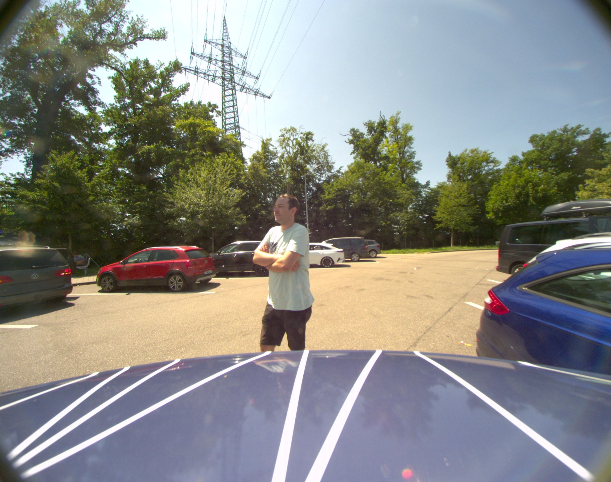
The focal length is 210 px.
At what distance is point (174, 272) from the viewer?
6813mm

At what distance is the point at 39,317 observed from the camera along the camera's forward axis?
17.2 feet

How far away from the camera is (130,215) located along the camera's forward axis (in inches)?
923

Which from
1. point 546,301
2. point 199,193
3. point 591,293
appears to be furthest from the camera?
point 199,193

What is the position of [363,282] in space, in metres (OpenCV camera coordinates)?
(2.16, 1.50, 8.20)

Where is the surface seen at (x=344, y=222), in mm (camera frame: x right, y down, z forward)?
(4776, -2675, 27242)

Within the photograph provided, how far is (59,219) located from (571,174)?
7595 centimetres

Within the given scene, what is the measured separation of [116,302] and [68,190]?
10.4 meters

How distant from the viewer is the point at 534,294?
1621 mm

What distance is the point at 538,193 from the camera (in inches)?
939

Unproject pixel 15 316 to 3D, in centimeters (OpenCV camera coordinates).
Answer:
(-732, 183, 539)

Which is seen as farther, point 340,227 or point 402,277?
point 340,227

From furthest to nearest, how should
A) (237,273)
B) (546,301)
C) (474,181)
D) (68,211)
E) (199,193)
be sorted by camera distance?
(474,181), (199,193), (68,211), (237,273), (546,301)

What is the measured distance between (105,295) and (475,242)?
4736 cm

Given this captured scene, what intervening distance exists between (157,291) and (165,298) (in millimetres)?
1355

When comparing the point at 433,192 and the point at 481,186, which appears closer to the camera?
the point at 433,192

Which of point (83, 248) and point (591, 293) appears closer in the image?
point (591, 293)

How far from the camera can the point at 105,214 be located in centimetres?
1283

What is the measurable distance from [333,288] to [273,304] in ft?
19.1

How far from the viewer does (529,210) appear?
23869mm

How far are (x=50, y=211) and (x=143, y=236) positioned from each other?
9175mm

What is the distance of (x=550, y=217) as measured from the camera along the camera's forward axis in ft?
20.0

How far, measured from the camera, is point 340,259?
39.3 ft
